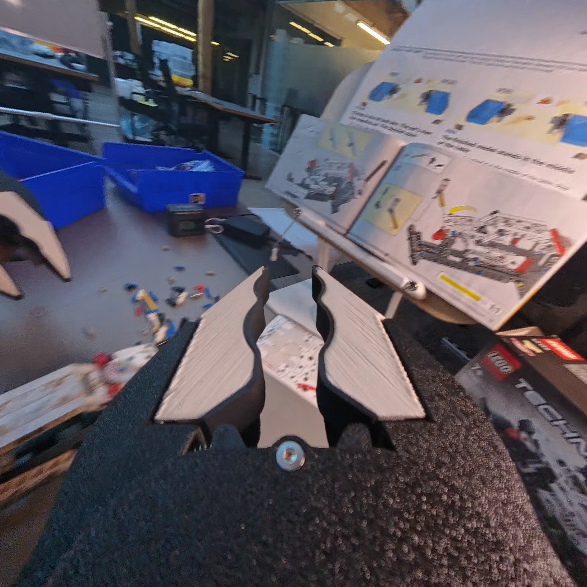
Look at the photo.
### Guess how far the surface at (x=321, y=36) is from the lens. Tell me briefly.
Roughly 4546mm from the viewpoint.

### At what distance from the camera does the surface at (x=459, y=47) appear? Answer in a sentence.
The surface at (x=459, y=47) sits about 286mm away.

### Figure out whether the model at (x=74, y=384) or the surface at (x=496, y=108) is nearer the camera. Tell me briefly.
Going with the model at (x=74, y=384).

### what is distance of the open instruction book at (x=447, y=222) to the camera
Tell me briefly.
About 259mm from the camera.

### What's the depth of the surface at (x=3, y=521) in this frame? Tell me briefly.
181mm, roughly.

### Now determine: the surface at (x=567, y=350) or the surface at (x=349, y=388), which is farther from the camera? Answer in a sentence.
It's the surface at (x=567, y=350).

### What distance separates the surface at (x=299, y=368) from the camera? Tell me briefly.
Depth: 347mm.

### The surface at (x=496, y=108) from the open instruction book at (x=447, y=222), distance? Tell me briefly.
Approximately 122mm.

